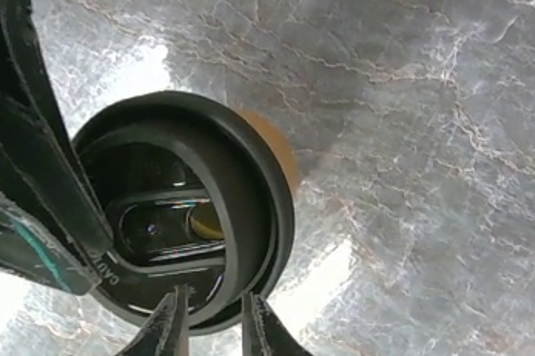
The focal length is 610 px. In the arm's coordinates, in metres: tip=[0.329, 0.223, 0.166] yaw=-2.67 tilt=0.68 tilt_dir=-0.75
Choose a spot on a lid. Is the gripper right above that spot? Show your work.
Lid: pixel (187, 214)
Where the gripper would land: (257, 252)
Offset right in the picture: about -0.024 m
Offset up in the picture: about 0.011 m
Picture right, in the arm's axes = (cos(yaw), sin(yaw)) = (cos(-2.67), sin(-2.67)) = (-0.891, -0.454)
Picture up, in the arm's axes = (-sin(yaw), cos(yaw)) = (0.454, -0.891)
Move = offset right * picture right + offset up * picture up = -0.024 * (-0.891, -0.454) + 0.011 * (0.454, -0.891) = (0.026, 0.001) m
Goal = tip + move = (0.329, 0.223) + (0.026, 0.001) = (0.355, 0.224) m
Length of the move = sqrt(0.026^2 + 0.001^2) = 0.026 m
Lined up (within 0.02 m)? 0.026 >= 0.02, so no
